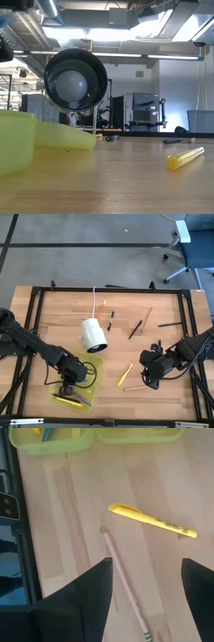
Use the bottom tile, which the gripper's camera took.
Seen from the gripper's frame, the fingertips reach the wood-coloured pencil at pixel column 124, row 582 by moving 1.8 cm left, 11.2 cm down and 14.5 cm forward.
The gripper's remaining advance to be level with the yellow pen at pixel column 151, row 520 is 17.5 cm.
